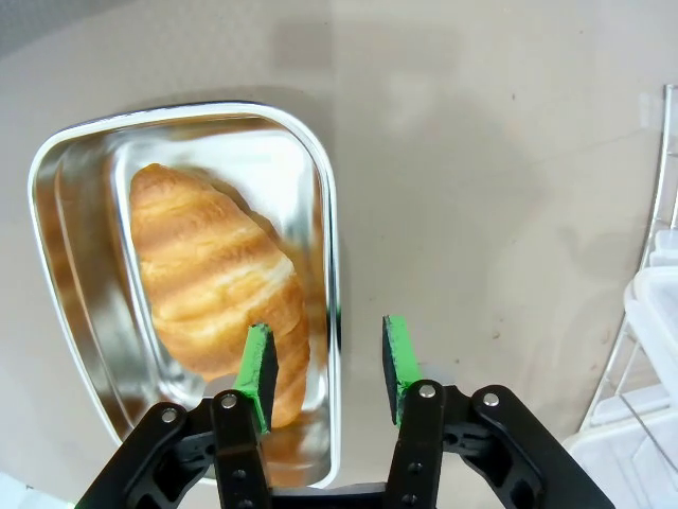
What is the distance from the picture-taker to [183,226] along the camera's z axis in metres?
0.149

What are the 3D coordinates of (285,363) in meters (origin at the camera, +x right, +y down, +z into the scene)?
(-0.024, 0.046, 0.172)

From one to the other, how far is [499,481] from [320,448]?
13.4 cm

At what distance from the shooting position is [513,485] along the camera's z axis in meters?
0.080

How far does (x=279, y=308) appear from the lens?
16.2cm

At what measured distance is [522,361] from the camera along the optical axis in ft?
0.674

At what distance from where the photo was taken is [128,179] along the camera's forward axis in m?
0.174

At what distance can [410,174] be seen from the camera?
0.553 feet

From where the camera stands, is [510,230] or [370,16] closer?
[370,16]

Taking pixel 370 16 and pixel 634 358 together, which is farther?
pixel 634 358

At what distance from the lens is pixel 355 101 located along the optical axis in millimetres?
157

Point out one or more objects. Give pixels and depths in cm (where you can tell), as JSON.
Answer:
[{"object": "golden croissant", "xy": [213, 275], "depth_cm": 15.2}, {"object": "small steel pan", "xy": [65, 213]}]

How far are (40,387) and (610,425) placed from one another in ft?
1.436

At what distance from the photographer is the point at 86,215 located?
0.167 meters

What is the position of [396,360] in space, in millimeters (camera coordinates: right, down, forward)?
(19, 31, 121)

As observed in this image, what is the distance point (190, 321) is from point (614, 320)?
23.4 centimetres

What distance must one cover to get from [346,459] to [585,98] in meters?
0.262

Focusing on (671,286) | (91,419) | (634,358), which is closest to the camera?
(671,286)
